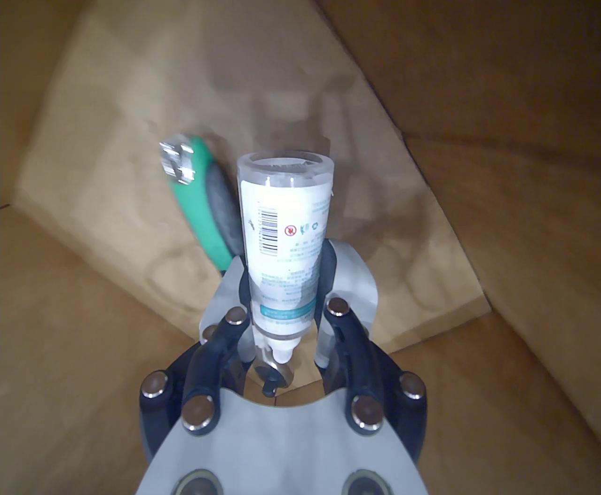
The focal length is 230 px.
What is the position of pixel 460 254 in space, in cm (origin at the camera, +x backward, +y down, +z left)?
(-14.8, 0.6, -10.5)

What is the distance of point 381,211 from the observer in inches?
5.40

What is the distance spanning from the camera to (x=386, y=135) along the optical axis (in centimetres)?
11.7

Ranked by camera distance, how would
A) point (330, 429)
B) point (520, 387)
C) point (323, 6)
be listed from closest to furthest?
point (330, 429), point (323, 6), point (520, 387)

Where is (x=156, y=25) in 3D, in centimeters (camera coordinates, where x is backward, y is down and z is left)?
(-9.8, -10.5, 6.8)

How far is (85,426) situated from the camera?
122mm

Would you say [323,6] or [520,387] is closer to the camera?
[323,6]

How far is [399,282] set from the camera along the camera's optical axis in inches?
6.36

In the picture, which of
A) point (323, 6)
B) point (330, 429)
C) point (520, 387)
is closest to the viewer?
point (330, 429)

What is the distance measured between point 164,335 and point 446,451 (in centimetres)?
21.7

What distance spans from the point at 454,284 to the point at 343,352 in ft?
0.431

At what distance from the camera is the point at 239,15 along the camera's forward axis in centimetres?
9.5

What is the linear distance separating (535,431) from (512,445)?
1.5 cm

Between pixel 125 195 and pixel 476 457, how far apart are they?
0.865ft

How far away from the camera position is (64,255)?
0.161m

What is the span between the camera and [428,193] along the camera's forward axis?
13.0 centimetres

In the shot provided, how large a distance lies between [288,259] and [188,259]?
9.8 centimetres

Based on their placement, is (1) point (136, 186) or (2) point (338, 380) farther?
(1) point (136, 186)

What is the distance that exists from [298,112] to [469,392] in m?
0.201

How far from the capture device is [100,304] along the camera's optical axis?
164 mm

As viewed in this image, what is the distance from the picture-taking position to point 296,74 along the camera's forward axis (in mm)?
106

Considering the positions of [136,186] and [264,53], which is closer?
[264,53]

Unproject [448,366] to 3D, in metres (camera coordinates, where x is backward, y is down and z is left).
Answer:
(-0.163, 0.088, -0.108)
